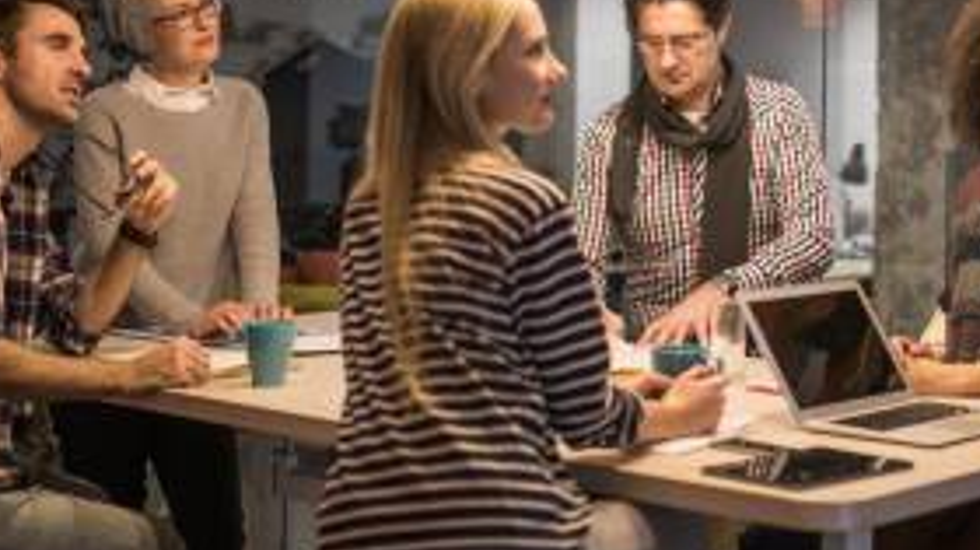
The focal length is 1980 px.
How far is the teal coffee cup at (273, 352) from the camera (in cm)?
306.6
